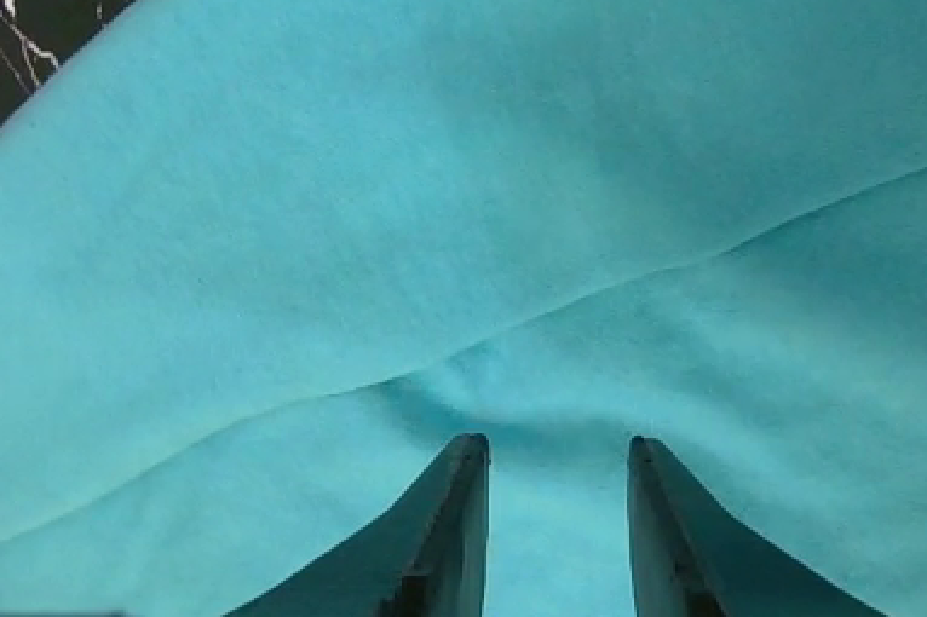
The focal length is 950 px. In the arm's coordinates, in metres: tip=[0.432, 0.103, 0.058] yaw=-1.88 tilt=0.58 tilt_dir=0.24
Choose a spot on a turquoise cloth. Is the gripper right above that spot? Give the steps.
Turquoise cloth: pixel (833, 119)
Going straight down, the gripper lands at: (630, 356)
Error right in the picture: about 0.035 m
Error up in the picture: about 0.048 m
Picture right, in the arm's axes = (cos(yaw), sin(yaw)) = (cos(-1.88), sin(-1.88)) = (-0.304, -0.953)
Picture up, in the arm's axes = (-sin(yaw), cos(yaw)) = (0.953, -0.304)
Move = error right * picture right + error up * picture up = 0.035 * (-0.304, -0.953) + 0.048 * (0.953, -0.304) = (0.035, -0.048) m
Goal = tip + move = (0.432, 0.103) + (0.035, -0.048) = (0.467, 0.055) m
Distance to move = sqrt(0.035^2 + (-0.048)^2) = 0.059 m
Lined up (within 0.02 m)? 0.059 >= 0.02, so no
